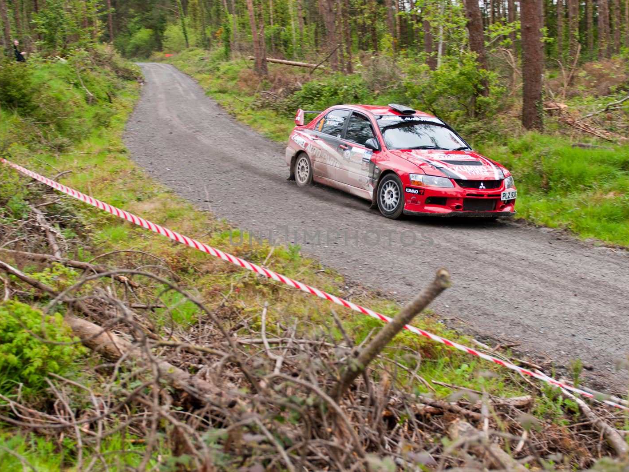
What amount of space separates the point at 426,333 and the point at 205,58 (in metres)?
44.4

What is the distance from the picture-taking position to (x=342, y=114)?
1047 cm

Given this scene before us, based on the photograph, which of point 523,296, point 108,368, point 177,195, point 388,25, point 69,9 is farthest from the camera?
point 388,25

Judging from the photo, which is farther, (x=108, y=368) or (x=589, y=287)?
(x=589, y=287)

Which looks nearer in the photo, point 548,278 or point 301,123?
point 548,278

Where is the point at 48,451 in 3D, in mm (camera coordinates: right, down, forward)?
(-1442, 1169, 2993)

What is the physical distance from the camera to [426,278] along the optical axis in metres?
6.30

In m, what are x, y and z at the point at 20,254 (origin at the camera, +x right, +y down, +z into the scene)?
(-2.78, 0.18, 5.23)

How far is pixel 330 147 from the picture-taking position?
10.3 metres

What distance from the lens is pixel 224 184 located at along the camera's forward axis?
11.2m

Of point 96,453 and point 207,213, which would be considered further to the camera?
point 207,213

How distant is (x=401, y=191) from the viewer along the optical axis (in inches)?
342

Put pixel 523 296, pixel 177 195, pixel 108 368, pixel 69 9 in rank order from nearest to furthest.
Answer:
1. pixel 108 368
2. pixel 523 296
3. pixel 177 195
4. pixel 69 9

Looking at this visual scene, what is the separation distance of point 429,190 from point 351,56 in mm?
22323

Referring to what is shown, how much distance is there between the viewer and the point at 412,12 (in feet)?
50.3

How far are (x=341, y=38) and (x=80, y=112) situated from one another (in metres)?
15.3

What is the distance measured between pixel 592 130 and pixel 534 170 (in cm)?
304

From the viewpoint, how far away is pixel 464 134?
12.9 meters

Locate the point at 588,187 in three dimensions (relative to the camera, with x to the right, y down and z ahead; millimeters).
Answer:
(5068, -902, 9923)

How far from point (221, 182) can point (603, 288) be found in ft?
24.7

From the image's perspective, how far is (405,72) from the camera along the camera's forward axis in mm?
15075

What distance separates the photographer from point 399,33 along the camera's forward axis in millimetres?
39591

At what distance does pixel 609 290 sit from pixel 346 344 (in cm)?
461
